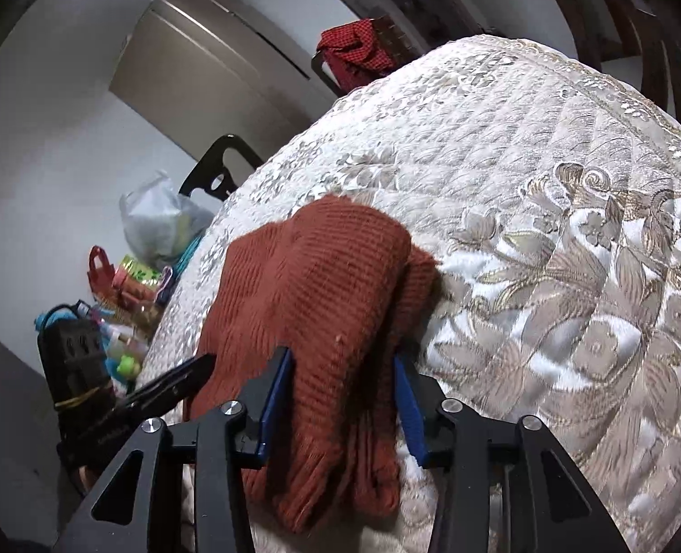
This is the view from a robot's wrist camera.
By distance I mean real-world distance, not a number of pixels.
Input: Tell me how far it is between point column 307, row 394 and point column 263, row 336. Round it.
Output: 5 centimetres
Input: In three-dimensional space, how far apart are point column 174, row 352 and point column 124, row 331? Round it.
Output: 36 centimetres
Input: Can you tell if point column 379, row 145 is closer to the camera than point column 477, row 363?
Output: no
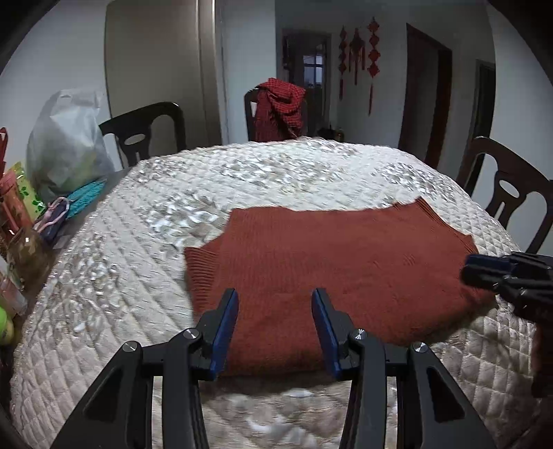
Input: Tell me how far it is between point column 406, row 117 and point column 164, row 181. Round it.
Output: 267 centimetres
Input: In three-dimensional space, how far apart are point column 182, row 92 and point column 233, row 162? Round it.
Output: 75 centimetres
Input: Can you tell if point column 344, row 136 is closer to the camera than point column 164, row 181?
Output: no
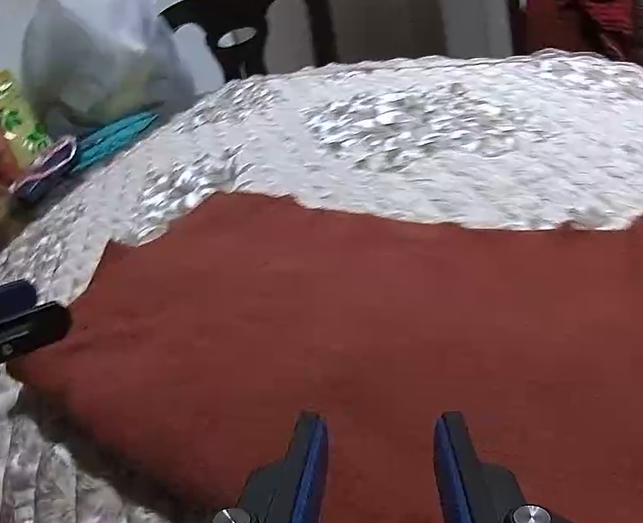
Input: Tell me how far it is between point column 337, row 268 and point column 525, row 50. Round it.
Output: 106 centimetres
Input: In three-dimensional space, how far apart are point column 503, row 446 and point column 419, row 419? Round it.
Output: 3 centimetres
Input: Can you tell if point column 503, row 446 is closer to the camera than point column 414, row 153?
Output: yes
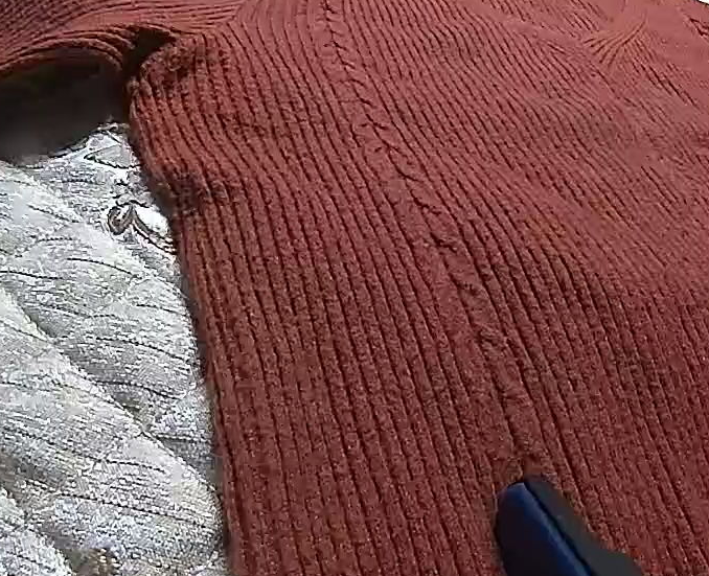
Input: Tell me how far it is between point column 128, row 93 and point column 398, row 67. Round it.
Output: 10 centimetres
Input: In three-dimensional space, how far apart are point column 662, row 32 and point column 103, row 106? Round it.
Output: 29 centimetres
Input: Can you tell if point column 128, row 93 is closer to the camera than point column 662, row 32?
Output: yes
